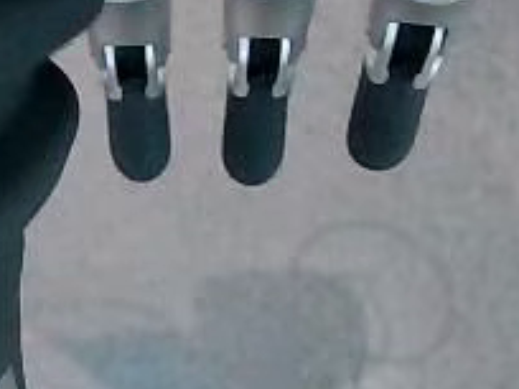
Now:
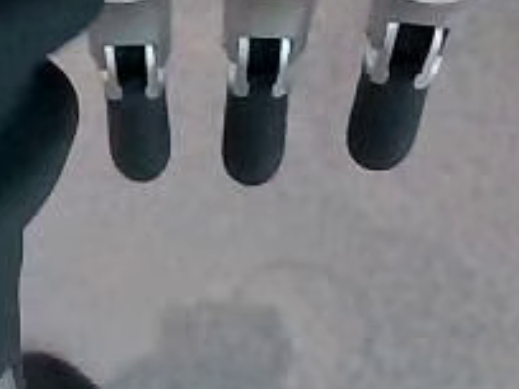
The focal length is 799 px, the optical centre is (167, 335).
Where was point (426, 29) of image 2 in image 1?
on the gripper
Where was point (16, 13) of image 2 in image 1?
on the gripper
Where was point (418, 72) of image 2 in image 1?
on the gripper
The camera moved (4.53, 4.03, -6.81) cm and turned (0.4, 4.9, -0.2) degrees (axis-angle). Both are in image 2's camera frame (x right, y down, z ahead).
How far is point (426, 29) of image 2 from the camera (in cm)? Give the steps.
Match in image 1: it moves with the camera, so can't triangulate
Depth by eye ≈ 14.3 cm
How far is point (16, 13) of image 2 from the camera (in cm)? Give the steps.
Match in image 1: it moves with the camera, so can't triangulate
Depth by eye ≈ 6.5 cm
